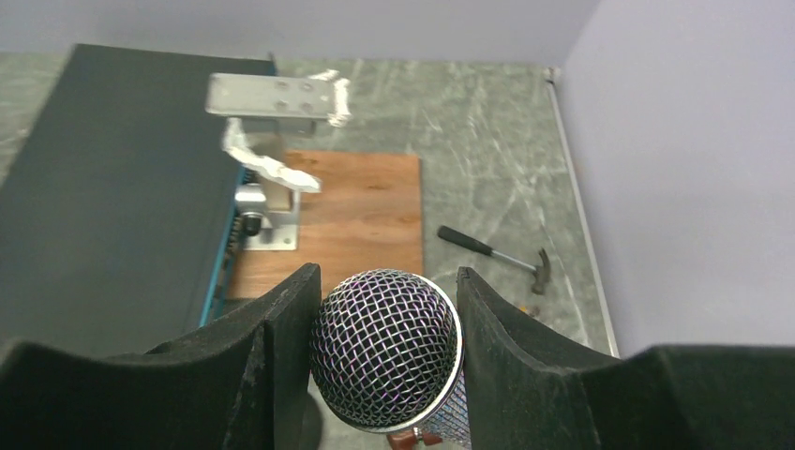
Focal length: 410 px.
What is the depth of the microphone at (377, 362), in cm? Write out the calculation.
Actual span ≈ 4.6 cm
Endpoints: (311, 367), (462, 356)
Span in the image = sqrt((462 - 311)^2 + (367 - 356)^2) = 151 px
Depth = focal length * actual span / span in the image = 410 * 4.6 / 151 = 12.5 cm
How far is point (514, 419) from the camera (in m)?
0.070
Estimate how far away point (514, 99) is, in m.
0.697
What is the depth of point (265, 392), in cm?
9.0
